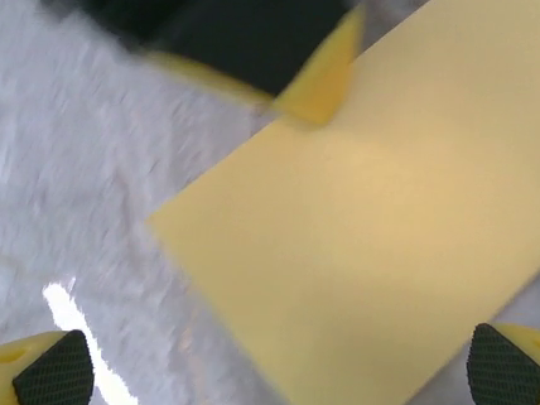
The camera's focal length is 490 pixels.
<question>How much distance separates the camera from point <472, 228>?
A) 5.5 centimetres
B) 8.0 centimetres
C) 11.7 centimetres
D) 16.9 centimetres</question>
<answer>D</answer>
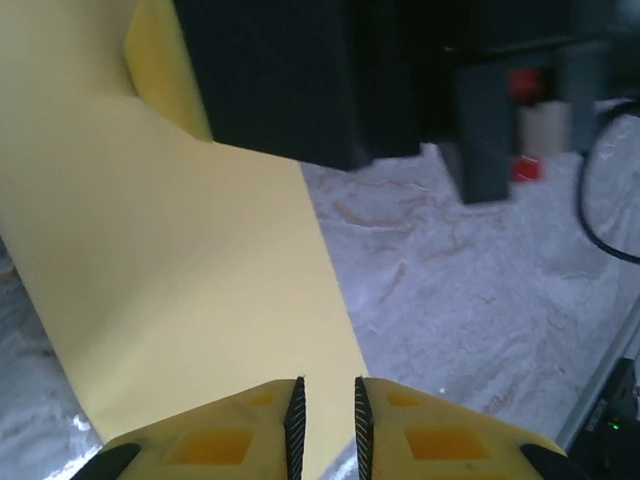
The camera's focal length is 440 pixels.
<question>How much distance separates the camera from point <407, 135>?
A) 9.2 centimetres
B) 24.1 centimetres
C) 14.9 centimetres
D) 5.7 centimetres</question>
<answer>A</answer>
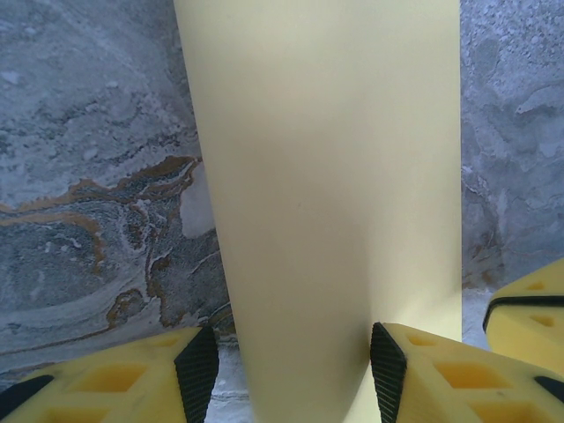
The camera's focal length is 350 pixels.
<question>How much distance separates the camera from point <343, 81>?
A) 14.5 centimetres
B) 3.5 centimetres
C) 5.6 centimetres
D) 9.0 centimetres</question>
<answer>D</answer>
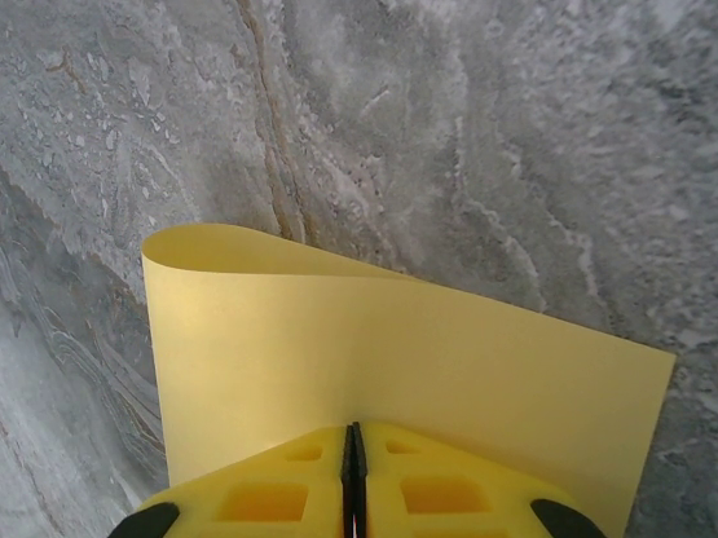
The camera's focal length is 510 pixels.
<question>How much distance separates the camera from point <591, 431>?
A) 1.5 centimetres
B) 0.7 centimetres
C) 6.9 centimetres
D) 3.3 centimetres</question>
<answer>C</answer>
